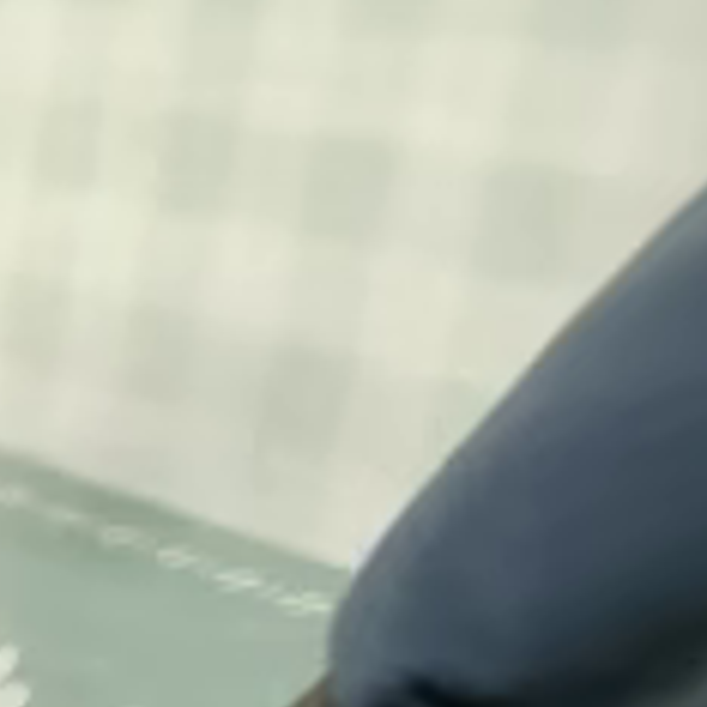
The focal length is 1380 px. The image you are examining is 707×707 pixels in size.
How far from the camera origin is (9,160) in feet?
2.094

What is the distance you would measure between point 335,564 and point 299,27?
20.8cm

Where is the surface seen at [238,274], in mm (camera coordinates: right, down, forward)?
(-46, -32, 562)

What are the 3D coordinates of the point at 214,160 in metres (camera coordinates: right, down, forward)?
(-0.056, -0.078, 0.567)

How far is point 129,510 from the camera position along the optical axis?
0.598 m

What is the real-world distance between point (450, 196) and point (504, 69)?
0.157 ft

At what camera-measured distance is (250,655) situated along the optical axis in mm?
558

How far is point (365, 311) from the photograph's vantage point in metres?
0.526

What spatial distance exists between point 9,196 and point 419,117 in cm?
22.5

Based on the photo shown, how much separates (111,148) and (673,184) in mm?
255

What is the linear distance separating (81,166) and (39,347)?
8.8 cm

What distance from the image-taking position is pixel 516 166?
48.9 centimetres

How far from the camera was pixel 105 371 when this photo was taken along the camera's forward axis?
1.992 ft

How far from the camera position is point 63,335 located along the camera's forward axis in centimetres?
62.9

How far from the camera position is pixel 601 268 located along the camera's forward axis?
0.471m

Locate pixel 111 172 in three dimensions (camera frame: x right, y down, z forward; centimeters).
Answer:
(-10.4, -7.8, 60.2)

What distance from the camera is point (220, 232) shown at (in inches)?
22.31

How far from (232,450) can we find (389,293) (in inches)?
3.90
